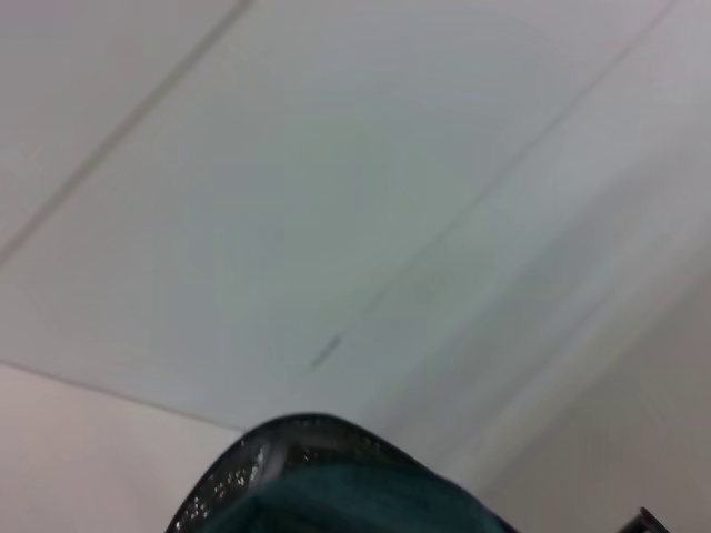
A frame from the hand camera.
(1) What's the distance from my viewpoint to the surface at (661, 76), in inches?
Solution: Somewhere near 31.0 in.
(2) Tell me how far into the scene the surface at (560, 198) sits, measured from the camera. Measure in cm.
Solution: The surface at (560, 198) sits about 83.8 cm away.
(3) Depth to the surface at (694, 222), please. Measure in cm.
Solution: About 131.1 cm from the camera.
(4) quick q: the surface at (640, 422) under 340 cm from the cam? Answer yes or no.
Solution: Yes
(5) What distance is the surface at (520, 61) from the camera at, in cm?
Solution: 58.9 cm.
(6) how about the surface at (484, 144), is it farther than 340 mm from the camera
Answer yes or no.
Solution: Yes
